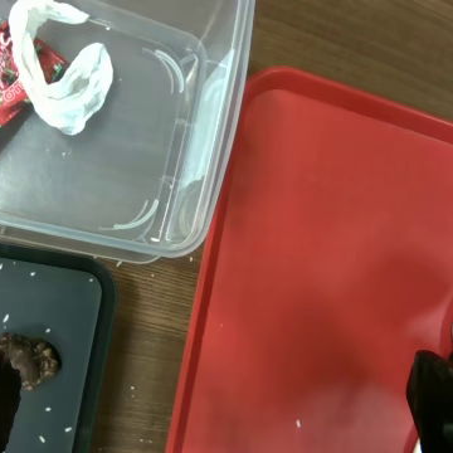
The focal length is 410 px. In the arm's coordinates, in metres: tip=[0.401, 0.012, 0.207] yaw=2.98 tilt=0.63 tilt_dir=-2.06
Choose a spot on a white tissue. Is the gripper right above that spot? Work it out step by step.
White tissue: at (68, 100)
Going straight down, the gripper lands at: (143, 311)
Offset right in the picture: about -0.058 m
Offset up in the picture: about 0.145 m
Picture right, in the arm's axes = (cos(yaw), sin(yaw)) = (cos(2.98), sin(2.98)) = (-0.987, 0.161)
Picture up, in the arm's axes = (-sin(yaw), cos(yaw)) = (-0.161, -0.987)
Move = offset right * picture right + offset up * picture up = -0.058 * (-0.987, 0.161) + 0.145 * (-0.161, -0.987) = (0.034, -0.152) m
Goal = tip + move = (0.401, 0.012) + (0.034, -0.152) = (0.435, -0.140) m
Length of the move = sqrt(0.034^2 + (-0.152)^2) = 0.156 m
Lined up (within 0.02 m)? 0.156 >= 0.02, so no
